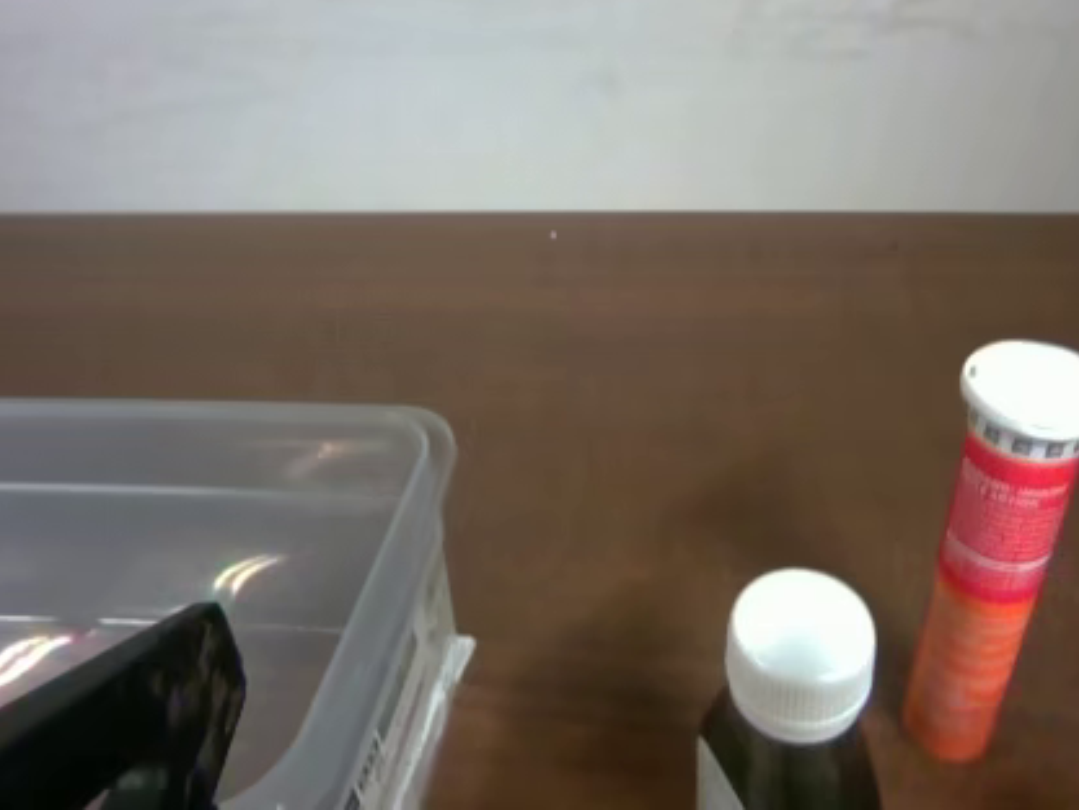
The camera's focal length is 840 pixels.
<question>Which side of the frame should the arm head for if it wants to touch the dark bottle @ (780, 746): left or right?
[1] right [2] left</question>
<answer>[1]</answer>
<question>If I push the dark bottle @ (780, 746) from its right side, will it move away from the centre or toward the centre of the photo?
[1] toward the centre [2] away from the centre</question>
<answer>[1]</answer>
